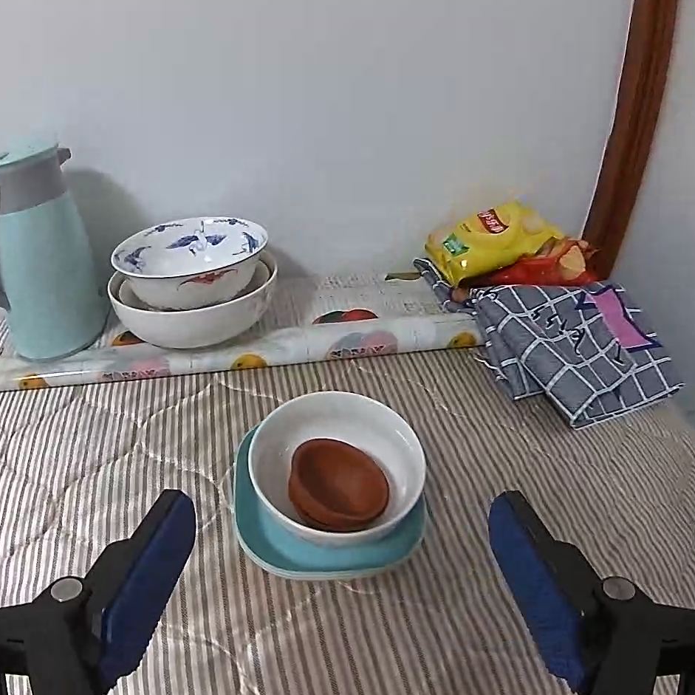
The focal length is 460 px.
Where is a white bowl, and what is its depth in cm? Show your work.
Position in the image: (368, 425)
Edges: (259, 494), (418, 440)
Span in the image = √((418 − 259)² + (494 − 440)²) = 168 px
Actual span ≈ 12.0 cm
Depth = focal length × actual span / span in the image = 460 × 12.0 / 168 = 32.9 cm
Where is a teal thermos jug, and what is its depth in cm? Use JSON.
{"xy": [52, 298], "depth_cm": 41.7}
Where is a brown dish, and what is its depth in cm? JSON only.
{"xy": [339, 488], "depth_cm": 31.4}
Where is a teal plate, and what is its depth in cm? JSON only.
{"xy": [265, 541], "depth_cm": 31.4}
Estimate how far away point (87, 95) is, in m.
0.399
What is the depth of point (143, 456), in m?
0.380
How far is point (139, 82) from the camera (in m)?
0.411
